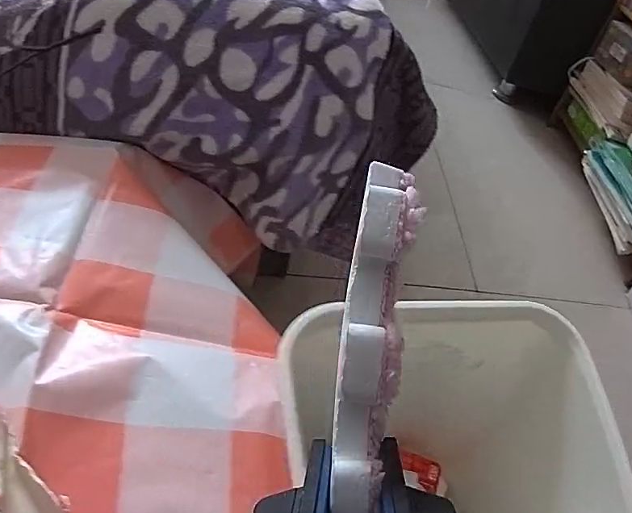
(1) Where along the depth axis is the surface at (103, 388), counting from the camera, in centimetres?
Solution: 24 cm
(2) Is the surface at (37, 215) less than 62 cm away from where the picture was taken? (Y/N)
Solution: Y
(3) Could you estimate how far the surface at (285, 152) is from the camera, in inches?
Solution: 16 in
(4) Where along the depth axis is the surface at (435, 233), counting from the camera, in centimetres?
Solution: 76 cm
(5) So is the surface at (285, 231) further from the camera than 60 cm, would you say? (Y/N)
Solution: N
